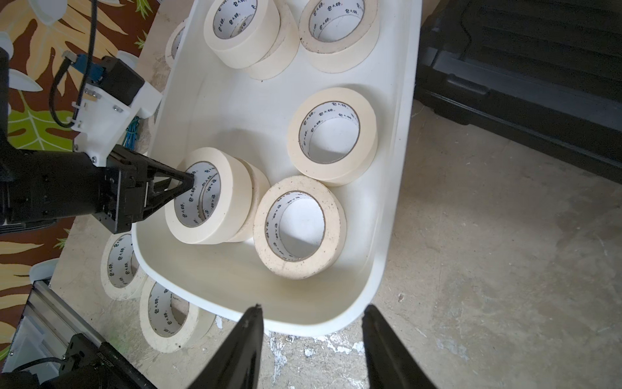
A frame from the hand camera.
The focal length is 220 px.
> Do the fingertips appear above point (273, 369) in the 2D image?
yes
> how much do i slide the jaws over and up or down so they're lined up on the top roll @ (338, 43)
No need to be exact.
right by 0.04 meters, up by 0.13 meters
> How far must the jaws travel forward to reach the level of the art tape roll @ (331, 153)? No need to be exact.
roughly 0.24 meters
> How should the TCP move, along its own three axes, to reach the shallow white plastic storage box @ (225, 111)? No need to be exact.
left by 0.15 meters, up by 0.04 meters, forward by 0.35 meters
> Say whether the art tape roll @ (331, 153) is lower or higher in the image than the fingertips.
higher
